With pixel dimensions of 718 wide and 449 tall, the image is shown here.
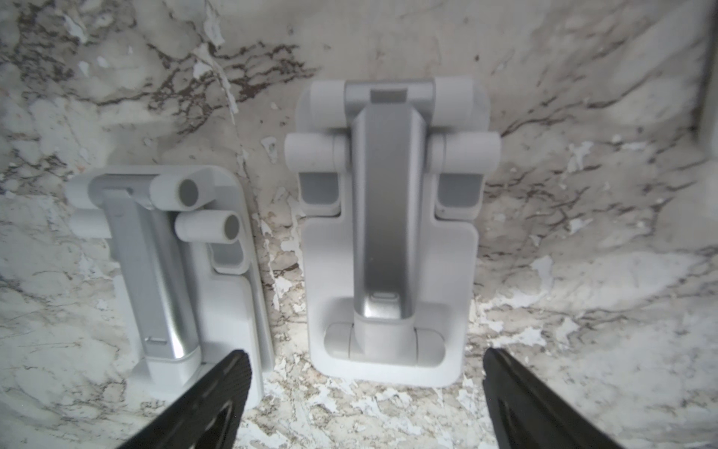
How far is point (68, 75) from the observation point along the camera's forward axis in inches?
3.93

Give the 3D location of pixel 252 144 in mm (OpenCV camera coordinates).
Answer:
(-44, -29, 101)

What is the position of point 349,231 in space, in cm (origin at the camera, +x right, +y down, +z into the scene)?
(-0.4, 0.3, 9.3)

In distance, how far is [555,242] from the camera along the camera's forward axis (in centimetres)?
10.2

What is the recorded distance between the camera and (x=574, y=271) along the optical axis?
10.5 centimetres

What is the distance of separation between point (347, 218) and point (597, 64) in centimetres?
9.4

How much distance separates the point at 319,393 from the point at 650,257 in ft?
0.553

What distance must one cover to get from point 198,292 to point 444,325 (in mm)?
103

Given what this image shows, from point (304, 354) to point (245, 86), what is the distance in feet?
0.408

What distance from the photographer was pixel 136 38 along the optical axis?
92 millimetres

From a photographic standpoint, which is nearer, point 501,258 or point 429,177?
point 429,177

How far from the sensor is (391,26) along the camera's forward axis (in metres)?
0.083

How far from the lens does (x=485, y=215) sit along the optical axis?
0.101m

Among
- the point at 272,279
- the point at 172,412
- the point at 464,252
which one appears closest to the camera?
the point at 172,412

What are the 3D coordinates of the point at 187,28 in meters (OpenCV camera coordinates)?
(-0.062, -0.065, 0.090)

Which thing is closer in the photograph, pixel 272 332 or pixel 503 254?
pixel 503 254

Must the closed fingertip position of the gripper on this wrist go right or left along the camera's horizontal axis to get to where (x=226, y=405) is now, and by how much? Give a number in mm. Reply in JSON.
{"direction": "left", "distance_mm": 46}

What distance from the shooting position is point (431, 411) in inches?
5.64

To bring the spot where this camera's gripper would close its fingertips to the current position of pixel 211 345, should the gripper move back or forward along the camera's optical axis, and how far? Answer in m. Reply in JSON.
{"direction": "forward", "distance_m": 0.018}

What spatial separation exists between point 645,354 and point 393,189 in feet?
0.472

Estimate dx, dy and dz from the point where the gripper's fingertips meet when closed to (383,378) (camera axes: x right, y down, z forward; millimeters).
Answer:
(9, 9, 9)

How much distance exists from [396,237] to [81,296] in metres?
0.184

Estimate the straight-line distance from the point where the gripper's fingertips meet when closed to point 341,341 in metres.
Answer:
0.012

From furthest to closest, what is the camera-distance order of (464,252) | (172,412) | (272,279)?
(272,279), (464,252), (172,412)

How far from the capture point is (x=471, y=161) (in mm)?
76

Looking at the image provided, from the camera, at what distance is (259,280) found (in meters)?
0.119

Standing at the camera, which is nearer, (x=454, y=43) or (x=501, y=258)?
(x=454, y=43)
